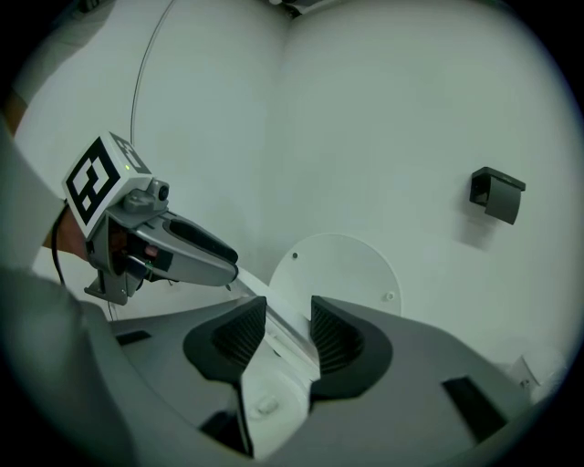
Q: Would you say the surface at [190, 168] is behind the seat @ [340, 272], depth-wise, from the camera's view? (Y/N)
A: Y
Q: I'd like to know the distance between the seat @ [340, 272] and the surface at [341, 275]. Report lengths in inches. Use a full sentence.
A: The direct distance between the seat @ [340, 272] and the surface at [341, 275] works out to 0.4in.
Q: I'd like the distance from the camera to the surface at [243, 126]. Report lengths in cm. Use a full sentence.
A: In this image, the depth of the surface at [243, 126] is roughly 65.3cm.
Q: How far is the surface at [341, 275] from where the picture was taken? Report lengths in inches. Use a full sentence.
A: From where the picture was taken, the surface at [341, 275] is about 12.2in away.
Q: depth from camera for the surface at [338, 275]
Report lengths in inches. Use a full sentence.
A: The distance between the lens and the surface at [338, 275] is 12.4in.
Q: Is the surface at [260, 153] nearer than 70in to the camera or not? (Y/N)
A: Y
